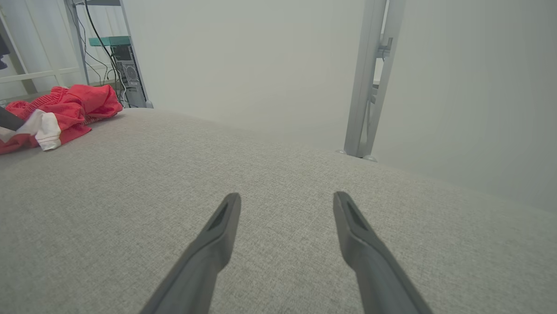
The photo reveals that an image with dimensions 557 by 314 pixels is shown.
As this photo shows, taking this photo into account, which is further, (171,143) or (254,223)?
(171,143)

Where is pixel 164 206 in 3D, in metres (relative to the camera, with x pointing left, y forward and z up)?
(0.093, 0.187, -0.041)

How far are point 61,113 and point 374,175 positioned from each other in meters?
0.429

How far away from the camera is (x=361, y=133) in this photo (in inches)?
22.16

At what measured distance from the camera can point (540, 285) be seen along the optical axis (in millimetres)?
122

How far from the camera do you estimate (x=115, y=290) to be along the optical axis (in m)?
0.122

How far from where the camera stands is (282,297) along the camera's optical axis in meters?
0.117

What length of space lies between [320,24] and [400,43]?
0.173 m

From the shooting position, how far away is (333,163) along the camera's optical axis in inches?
10.74

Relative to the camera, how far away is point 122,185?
0.706 ft

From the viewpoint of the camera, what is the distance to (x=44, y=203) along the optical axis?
0.637 ft

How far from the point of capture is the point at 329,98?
1.873 ft

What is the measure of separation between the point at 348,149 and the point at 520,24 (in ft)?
1.204

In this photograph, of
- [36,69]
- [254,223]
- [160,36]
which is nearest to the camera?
[254,223]

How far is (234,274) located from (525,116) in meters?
0.525

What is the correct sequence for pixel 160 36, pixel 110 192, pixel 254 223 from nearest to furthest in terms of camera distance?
pixel 254 223, pixel 110 192, pixel 160 36

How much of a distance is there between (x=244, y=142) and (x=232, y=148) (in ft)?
0.091

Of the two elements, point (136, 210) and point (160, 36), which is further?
point (160, 36)

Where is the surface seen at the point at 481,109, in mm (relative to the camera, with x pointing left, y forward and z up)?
(-366, 406, 87)

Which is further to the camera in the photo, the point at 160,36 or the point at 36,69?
the point at 36,69

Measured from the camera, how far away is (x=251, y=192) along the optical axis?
205 mm

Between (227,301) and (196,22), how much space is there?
0.823 meters

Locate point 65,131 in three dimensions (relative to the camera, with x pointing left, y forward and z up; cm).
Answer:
(29.6, 32.2, 3.6)
